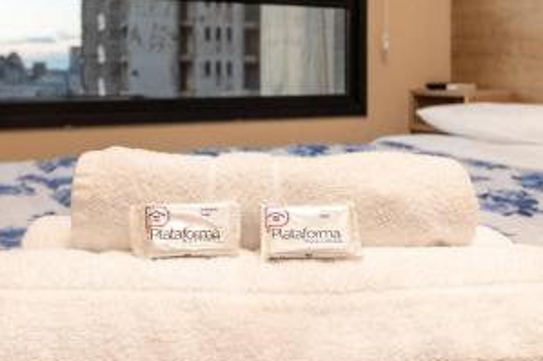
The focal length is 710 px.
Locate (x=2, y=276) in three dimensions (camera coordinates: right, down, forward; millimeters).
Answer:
(-191, 68, 499)

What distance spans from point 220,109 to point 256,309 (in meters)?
2.15

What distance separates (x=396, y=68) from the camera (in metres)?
2.88

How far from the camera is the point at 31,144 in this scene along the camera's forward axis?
230 cm

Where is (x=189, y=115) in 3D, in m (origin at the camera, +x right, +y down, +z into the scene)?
(-0.30, -0.24, 2.54)

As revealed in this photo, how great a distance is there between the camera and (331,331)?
0.48 meters

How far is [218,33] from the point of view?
2724mm

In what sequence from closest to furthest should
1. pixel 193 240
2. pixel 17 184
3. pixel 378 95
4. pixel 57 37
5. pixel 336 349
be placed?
pixel 336 349 → pixel 193 240 → pixel 17 184 → pixel 57 37 → pixel 378 95

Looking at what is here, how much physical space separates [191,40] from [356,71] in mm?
677

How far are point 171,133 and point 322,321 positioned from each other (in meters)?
2.07

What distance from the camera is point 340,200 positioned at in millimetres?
594

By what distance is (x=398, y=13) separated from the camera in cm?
286

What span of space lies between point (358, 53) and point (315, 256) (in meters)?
2.37

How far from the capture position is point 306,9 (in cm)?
282

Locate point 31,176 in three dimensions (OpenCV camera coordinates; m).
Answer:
(-0.57, -0.01, 1.65)

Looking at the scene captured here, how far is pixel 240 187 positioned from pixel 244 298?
0.13 metres

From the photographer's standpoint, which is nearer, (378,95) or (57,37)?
(57,37)

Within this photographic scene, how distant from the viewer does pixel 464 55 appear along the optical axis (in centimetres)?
292

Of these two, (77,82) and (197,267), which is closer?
(197,267)

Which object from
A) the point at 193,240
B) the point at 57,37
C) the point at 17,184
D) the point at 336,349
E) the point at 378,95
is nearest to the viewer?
the point at 336,349

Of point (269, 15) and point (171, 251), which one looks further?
point (269, 15)

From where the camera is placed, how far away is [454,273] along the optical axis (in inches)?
20.4

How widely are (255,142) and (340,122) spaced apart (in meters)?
0.39
